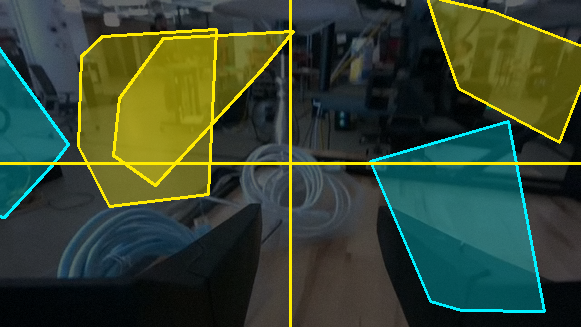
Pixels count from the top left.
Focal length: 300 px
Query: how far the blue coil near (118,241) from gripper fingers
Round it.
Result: About 27 cm.
